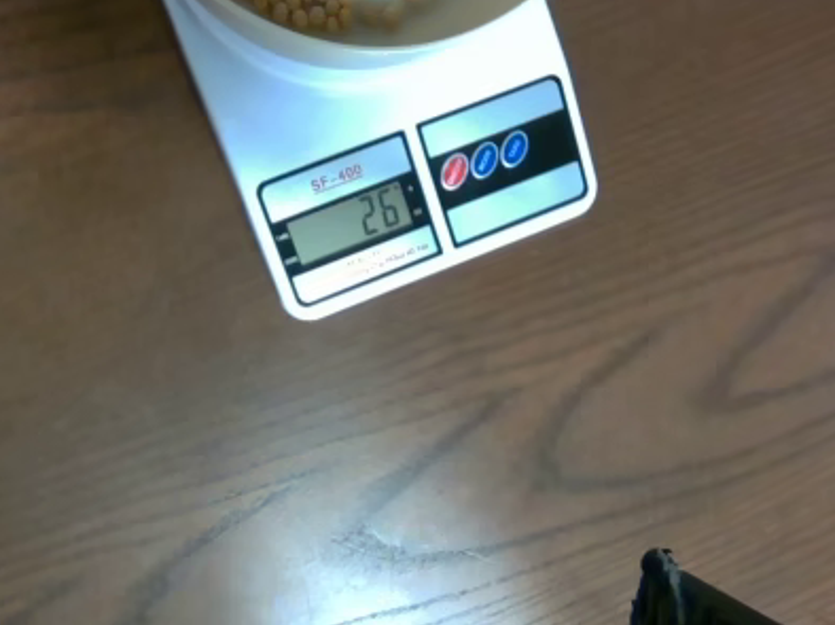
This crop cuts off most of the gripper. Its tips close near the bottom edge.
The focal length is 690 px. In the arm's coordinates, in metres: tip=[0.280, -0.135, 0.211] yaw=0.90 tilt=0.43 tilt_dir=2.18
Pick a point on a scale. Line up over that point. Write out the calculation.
Scale: pixel (410, 162)
Going straight down, the gripper lands at: (250, 416)
Error right in the image: about 0.066 m
Error up in the image: about 0.110 m
Image right, in the arm's axes = (cos(yaw), sin(yaw)) = (cos(0.90), sin(0.90)) = (0.622, 0.783)
Image up, in the arm's axes = (-sin(yaw), cos(yaw)) = (-0.783, 0.622)
Move = error right * image right + error up * image up = 0.066 * (0.622, 0.783) + 0.110 * (-0.783, 0.622) = (-0.045, 0.120) m
Goal = tip + move = (0.280, -0.135) + (-0.045, 0.120) = (0.235, -0.015) m
Length of the move = sqrt((-0.045)^2 + 0.120^2) = 0.128 m
Lined up already (within 0.02 m)? 0.128 >= 0.02, so no
